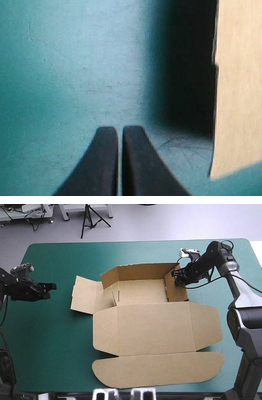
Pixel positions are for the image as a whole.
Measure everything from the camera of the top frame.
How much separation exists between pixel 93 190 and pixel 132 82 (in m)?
0.174

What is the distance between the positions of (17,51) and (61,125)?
0.055 m

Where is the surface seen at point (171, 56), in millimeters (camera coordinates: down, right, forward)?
(-28, 28, 258)

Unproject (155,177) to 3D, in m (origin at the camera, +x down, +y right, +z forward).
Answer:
(0.018, 0.006, 0.088)

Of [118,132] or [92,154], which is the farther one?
[118,132]

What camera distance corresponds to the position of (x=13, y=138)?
0.773 ft

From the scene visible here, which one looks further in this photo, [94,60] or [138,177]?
[94,60]

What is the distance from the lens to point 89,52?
0.242 meters

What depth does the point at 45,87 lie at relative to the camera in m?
0.237

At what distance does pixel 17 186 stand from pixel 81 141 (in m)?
0.047

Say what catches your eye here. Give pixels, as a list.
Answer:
- box (251, 44)

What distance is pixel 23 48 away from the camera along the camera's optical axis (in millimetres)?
229

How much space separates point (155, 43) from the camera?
0.832 feet

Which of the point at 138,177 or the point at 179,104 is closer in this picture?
the point at 138,177

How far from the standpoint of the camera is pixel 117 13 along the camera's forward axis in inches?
9.58

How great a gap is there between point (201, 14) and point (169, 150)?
9.7 centimetres

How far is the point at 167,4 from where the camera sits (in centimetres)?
25.2

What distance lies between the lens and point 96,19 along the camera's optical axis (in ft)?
0.787
